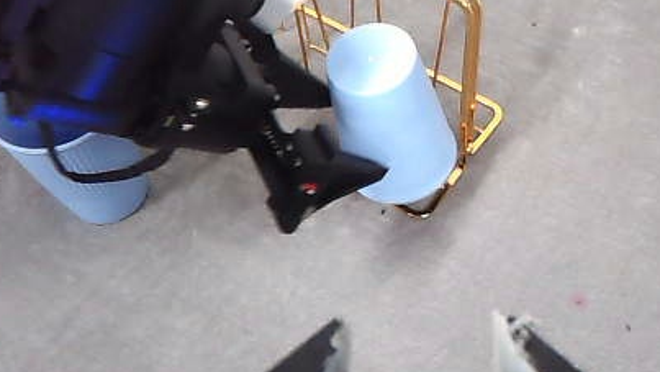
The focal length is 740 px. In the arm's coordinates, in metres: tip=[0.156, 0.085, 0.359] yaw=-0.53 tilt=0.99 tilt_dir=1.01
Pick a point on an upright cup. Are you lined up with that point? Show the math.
Upright cup: at (100, 200)
Spot straight below the gripper: below the picture
Error right in the picture ≈ -0.213 m
Error up in the picture ≈ 0.235 m
Picture right, in the arm's axes = (cos(yaw), sin(yaw)) = (cos(-0.53), sin(-0.53)) = (0.863, -0.506)
Picture up, in the arm's axes = (-sin(yaw), cos(yaw)) = (0.506, 0.863)
Move = error right × picture right + error up × picture up = -0.213 × (0.863, -0.506) + 0.235 × (0.506, 0.863) = (-0.065, 0.311) m
Target = tip + move = (0.156, 0.085) + (-0.065, 0.311) = (0.091, 0.396) m
Distance to move = √((-0.065)² + 0.311²) = 0.318 m
Lined up (within 0.02 m)? 0.318 ≥ 0.02, so no
